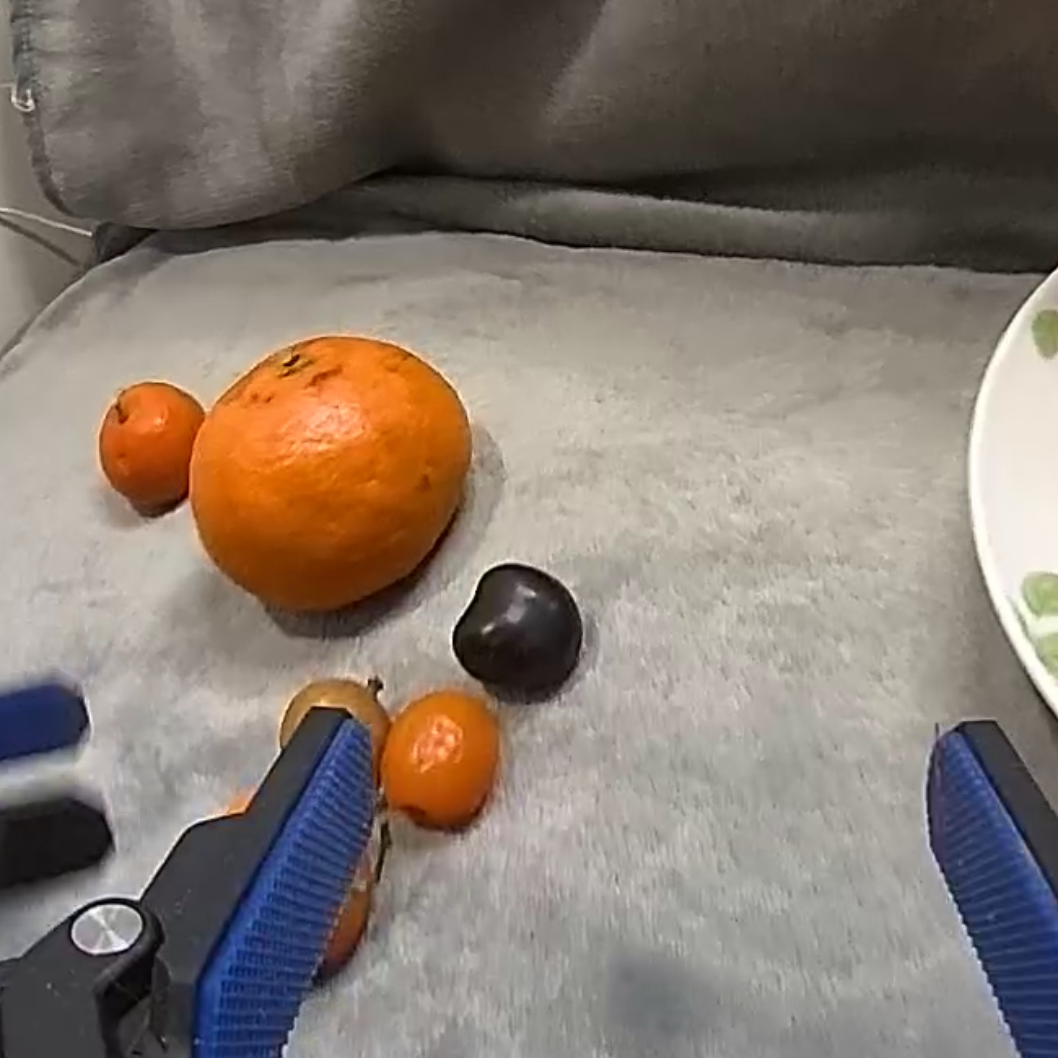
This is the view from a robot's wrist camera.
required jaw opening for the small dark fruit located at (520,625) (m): 0.026
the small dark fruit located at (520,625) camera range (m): 0.209
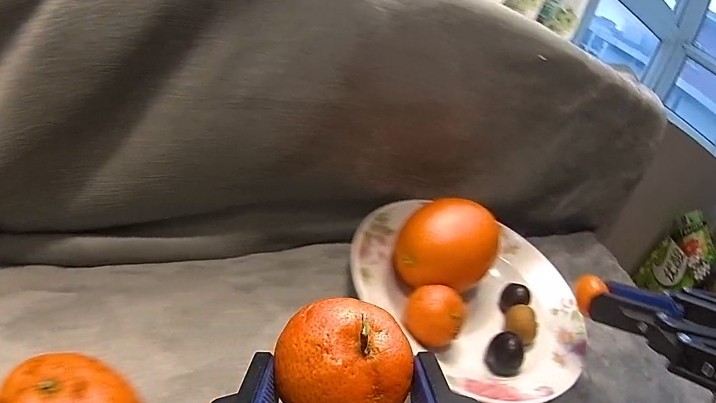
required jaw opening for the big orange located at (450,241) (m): 0.068
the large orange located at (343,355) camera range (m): 0.103
